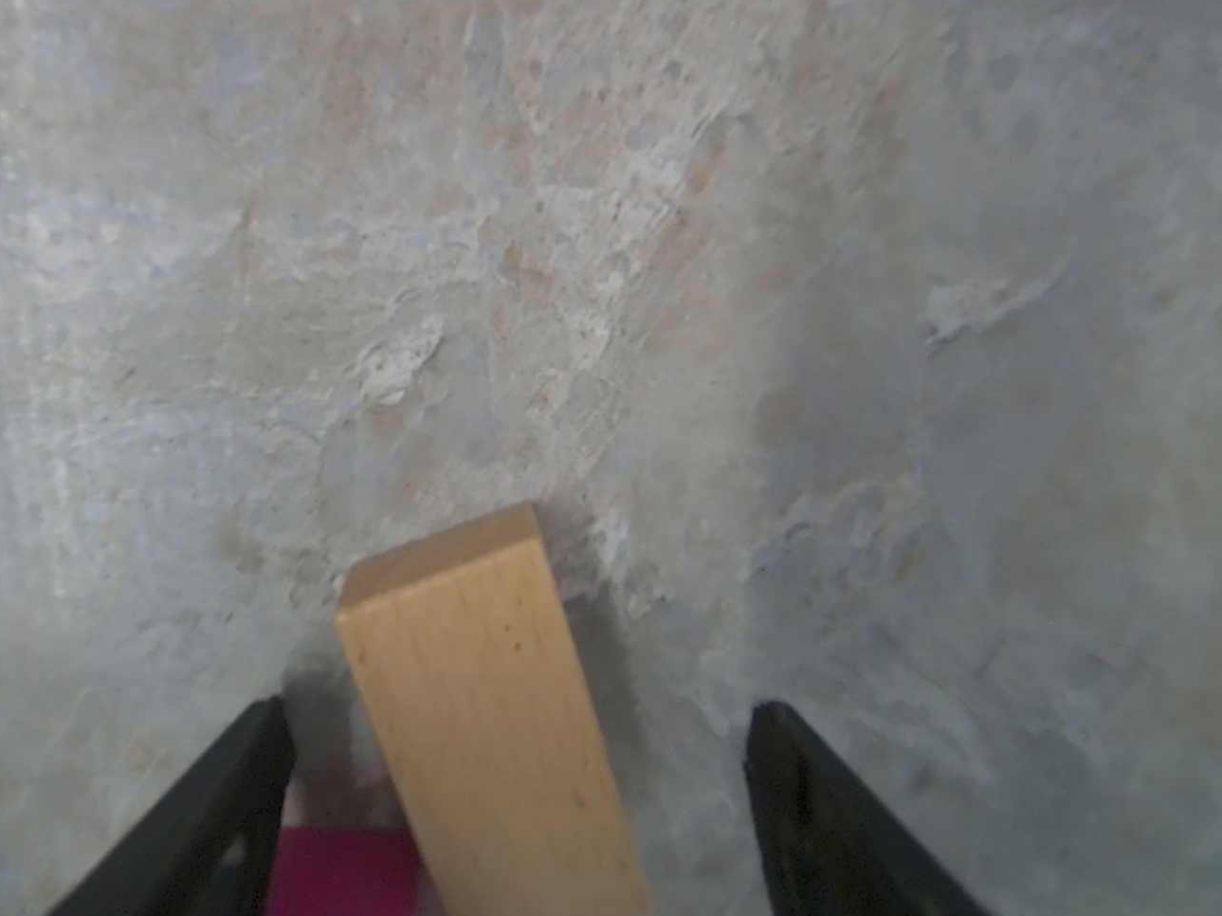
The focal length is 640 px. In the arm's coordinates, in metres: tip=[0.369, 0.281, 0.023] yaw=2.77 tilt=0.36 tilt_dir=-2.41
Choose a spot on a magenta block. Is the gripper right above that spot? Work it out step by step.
Magenta block: pixel (340, 886)
Spot straight below the gripper: (534, 739)
Offset right in the picture: about -0.029 m
Offset up in the picture: about -0.020 m
Picture right, in the arm's axes = (cos(yaw), sin(yaw)) = (cos(2.77), sin(2.77)) = (-0.932, 0.363)
Picture up, in the arm's axes = (-sin(yaw), cos(yaw)) = (-0.363, -0.932)
Move = offset right * picture right + offset up * picture up = -0.029 * (-0.932, 0.363) + (-0.020) * (-0.363, -0.932) = (0.034, 0.008) m
Goal = tip + move = (0.369, 0.281) + (0.034, 0.008) = (0.403, 0.289) m
Distance to move = sqrt(0.034^2 + 0.008^2) = 0.035 m
Lined up (within 0.02 m)? 0.035 >= 0.02, so no
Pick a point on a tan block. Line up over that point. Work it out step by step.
Tan block: pixel (486, 713)
Spot straight below the gripper: (534, 739)
Offset right in the picture: about -0.008 m
Offset up in the picture: about 0.007 m
Picture right, in the arm's axes = (cos(yaw), sin(yaw)) = (cos(2.77), sin(2.77)) = (-0.932, 0.363)
Picture up, in the arm's axes = (-sin(yaw), cos(yaw)) = (-0.363, -0.932)
Move = offset right * picture right + offset up * picture up = -0.008 * (-0.932, 0.363) + 0.007 * (-0.363, -0.932) = (0.005, -0.009) m
Goal = tip + move = (0.369, 0.281) + (0.005, -0.009) = (0.374, 0.272) m
Distance to move = sqrt(0.005^2 + (-0.009)^2) = 0.010 m
Already lined up (within 0.02 m)? 0.010 < 0.02, so yes
